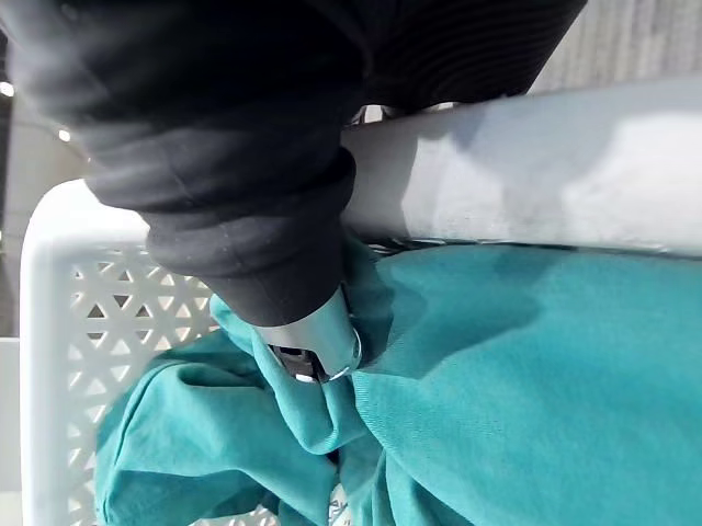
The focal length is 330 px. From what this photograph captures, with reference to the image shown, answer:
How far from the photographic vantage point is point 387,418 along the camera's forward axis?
0.098 m

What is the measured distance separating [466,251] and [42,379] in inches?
5.90

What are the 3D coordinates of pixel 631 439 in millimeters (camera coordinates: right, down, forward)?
(62, 35, 69)

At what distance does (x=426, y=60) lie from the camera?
77 mm

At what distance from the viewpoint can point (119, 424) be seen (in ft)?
0.463

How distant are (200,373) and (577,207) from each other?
139 mm

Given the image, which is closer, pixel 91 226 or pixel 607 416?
pixel 607 416

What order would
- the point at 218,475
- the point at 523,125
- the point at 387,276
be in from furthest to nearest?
the point at 218,475 → the point at 387,276 → the point at 523,125

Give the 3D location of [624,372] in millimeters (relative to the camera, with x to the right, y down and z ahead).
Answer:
(60, 21, 69)

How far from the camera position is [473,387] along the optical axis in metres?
0.082

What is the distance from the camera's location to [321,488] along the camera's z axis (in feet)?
0.430

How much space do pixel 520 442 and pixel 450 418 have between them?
0.017 m

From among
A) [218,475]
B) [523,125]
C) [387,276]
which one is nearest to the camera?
[523,125]

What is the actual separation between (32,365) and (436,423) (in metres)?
0.137

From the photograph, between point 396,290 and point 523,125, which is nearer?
point 523,125

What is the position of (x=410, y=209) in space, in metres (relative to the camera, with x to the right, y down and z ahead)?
(0.016, -0.015, 0.076)

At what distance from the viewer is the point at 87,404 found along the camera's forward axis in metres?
0.136

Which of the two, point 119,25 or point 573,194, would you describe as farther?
point 573,194

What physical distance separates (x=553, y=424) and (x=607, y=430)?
1.0 centimetres

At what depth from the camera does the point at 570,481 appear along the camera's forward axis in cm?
7.4

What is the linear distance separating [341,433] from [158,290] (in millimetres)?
97

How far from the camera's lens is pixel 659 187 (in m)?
0.055

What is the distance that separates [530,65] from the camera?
0.084 meters
